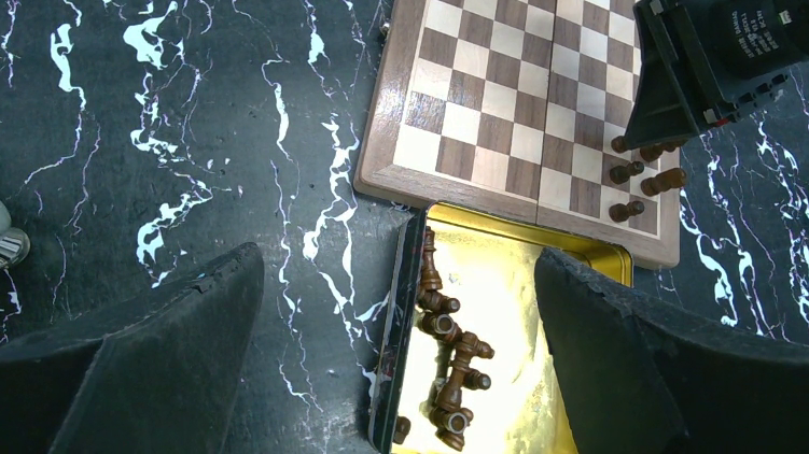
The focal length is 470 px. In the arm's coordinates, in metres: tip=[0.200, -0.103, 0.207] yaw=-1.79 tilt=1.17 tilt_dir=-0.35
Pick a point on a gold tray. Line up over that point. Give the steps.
Gold tray: at (488, 246)
Going straight down, the gripper lands at: (319, 297)
Offset right in the image ≈ 0.130 m
Offset up in the image ≈ 0.042 m
Image right, in the arm's axes = (cos(yaw), sin(yaw)) = (cos(-1.79), sin(-1.79)) = (-0.217, -0.976)
Image up, in the arm's axes = (-sin(yaw), cos(yaw)) = (0.976, -0.217)
Move = offset right × image right + offset up × image up = 0.130 × (-0.217, -0.976) + 0.042 × (0.976, -0.217) = (0.013, -0.136) m
Target = tip + move = (0.200, -0.103) + (0.013, -0.136) = (0.213, -0.239) m
Distance to move = √(0.013² + (-0.136)²) = 0.137 m
Lined up before moving (within 0.02 m)? 0.137 ≥ 0.02, so no
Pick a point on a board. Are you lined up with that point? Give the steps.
Board: at (506, 83)
Going straight down, the gripper lands at: (319, 297)
Offset right in the image ≈ 0.143 m
Offset up in the image ≈ 0.177 m
Image right, in the arm's axes = (cos(yaw), sin(yaw)) = (cos(-1.79), sin(-1.79)) = (-0.217, -0.976)
Image up, in the arm's axes = (-sin(yaw), cos(yaw)) = (0.976, -0.217)
Move = offset right × image right + offset up × image up = 0.143 × (-0.217, -0.976) + 0.177 × (0.976, -0.217) = (0.142, -0.178) m
Target = tip + move = (0.200, -0.103) + (0.142, -0.178) = (0.342, -0.281) m
Distance to move = √(0.142² + (-0.178)²) = 0.228 m
Lined up (within 0.02 m)? 0.228 ≥ 0.02, so no
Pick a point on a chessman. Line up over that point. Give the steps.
Chessman: at (669, 180)
Going straight down, the gripper lands at: (319, 297)
Offset right in the image ≈ 0.273 m
Offset up in the image ≈ 0.097 m
Image right, in the arm's axes = (cos(yaw), sin(yaw)) = (cos(-1.79), sin(-1.79)) = (-0.217, -0.976)
Image up, in the arm's axes = (-sin(yaw), cos(yaw)) = (0.976, -0.217)
Move = offset right × image right + offset up × image up = 0.273 × (-0.217, -0.976) + 0.097 × (0.976, -0.217) = (0.035, -0.287) m
Target = tip + move = (0.200, -0.103) + (0.035, -0.287) = (0.235, -0.390) m
Distance to move = √(0.035² + (-0.287)²) = 0.289 m
Lined up before moving (within 0.02 m)? 0.289 ≥ 0.02, so no
